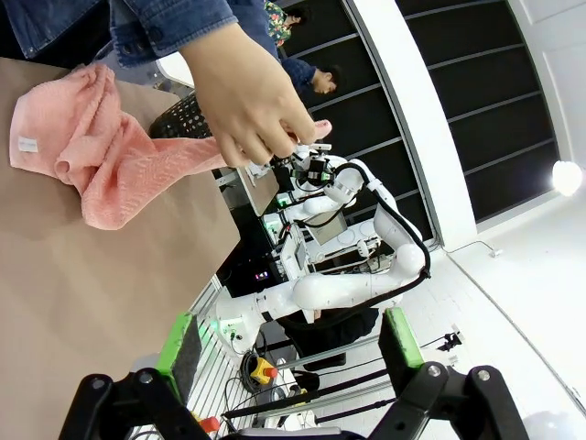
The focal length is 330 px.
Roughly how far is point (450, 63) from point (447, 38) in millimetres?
369

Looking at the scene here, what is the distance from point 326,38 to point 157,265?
4.303 meters

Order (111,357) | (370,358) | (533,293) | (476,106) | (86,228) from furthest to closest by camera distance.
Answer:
(476,106)
(370,358)
(533,293)
(86,228)
(111,357)

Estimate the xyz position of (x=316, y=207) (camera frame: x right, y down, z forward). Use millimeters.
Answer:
(158, -116, 2170)

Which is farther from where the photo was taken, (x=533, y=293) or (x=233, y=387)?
(x=533, y=293)

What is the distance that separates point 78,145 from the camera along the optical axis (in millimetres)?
464

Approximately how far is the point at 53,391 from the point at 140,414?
0.362 meters

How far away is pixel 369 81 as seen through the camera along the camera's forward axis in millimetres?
4060

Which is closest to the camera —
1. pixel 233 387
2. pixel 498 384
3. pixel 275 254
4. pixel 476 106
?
pixel 498 384

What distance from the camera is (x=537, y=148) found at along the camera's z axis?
376.7 cm

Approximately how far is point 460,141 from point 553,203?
5.341ft

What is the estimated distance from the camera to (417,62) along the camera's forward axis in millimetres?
3724

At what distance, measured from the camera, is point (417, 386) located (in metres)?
0.092

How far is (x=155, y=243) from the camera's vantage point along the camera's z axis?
683 millimetres

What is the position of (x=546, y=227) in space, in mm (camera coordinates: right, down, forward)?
(3098, 30, 3220)

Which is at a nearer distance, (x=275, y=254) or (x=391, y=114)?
(x=275, y=254)

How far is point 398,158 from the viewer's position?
13.997ft

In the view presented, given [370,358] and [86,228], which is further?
[370,358]

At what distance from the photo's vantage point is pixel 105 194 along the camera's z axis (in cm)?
48.6

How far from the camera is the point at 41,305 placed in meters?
0.344

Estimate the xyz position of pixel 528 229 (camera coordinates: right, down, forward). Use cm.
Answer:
(294.8, 5.3, 341.0)

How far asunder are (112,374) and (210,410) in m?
0.525

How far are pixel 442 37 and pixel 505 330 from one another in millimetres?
3622
